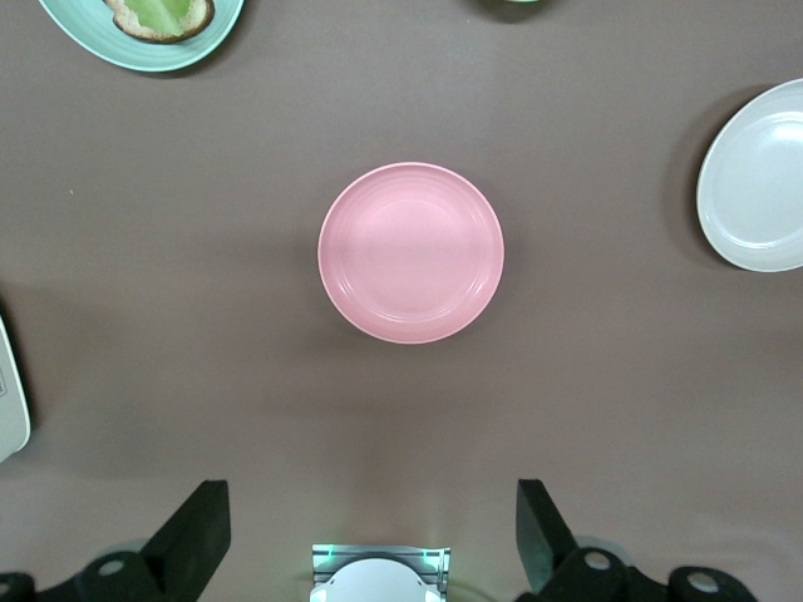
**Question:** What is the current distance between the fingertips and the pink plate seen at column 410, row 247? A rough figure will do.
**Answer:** That's about 0.39 m.

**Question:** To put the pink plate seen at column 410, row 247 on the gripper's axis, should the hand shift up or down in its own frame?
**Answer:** Move up.

